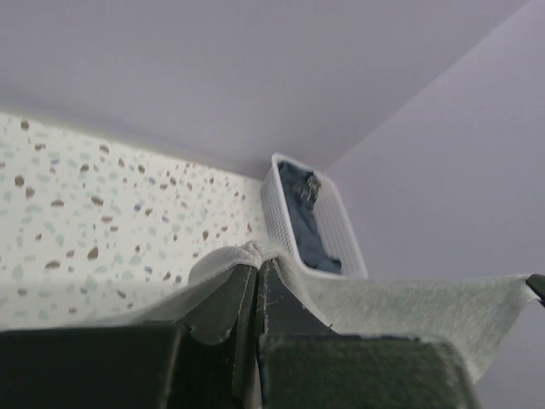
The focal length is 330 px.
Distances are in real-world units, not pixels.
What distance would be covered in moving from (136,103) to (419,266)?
744mm

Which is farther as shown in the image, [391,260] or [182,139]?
[391,260]

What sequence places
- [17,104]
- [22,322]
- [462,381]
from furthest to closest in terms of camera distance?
[17,104]
[22,322]
[462,381]

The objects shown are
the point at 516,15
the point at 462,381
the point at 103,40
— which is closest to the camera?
the point at 462,381

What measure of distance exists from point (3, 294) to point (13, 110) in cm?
33.0

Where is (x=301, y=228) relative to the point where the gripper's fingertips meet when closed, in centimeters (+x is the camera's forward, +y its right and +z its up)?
(74.5, 7.0, -3.3)

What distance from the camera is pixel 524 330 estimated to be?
0.645 m

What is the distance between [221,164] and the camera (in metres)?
0.875

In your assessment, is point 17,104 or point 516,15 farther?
point 516,15

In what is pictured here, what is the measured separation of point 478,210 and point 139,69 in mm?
769

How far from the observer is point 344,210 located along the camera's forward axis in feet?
3.169

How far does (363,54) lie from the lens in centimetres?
71.8

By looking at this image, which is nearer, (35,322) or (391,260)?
(35,322)

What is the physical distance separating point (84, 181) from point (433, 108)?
822mm

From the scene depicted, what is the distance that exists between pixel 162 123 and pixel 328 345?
29.41 inches

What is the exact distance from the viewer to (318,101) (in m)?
0.799

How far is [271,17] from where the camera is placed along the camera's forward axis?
0.585 m

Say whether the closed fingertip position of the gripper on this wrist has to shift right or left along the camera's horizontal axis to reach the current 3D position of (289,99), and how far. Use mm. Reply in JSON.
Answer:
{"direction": "right", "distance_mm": 34}

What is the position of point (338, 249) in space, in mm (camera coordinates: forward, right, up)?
(918, 167, -116)

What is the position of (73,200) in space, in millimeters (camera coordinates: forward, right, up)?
(547, -340, 11)

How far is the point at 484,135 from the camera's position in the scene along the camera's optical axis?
2.513 ft

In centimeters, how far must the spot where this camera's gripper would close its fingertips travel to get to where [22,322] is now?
43.1

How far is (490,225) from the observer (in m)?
0.731

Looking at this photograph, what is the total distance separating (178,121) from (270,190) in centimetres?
28.1

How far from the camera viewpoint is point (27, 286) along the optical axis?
440mm

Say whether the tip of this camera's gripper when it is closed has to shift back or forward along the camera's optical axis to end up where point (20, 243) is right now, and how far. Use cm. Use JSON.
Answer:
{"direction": "forward", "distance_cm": 31.4}

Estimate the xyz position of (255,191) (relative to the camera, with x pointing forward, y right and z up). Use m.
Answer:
(0.911, -0.060, 0.044)
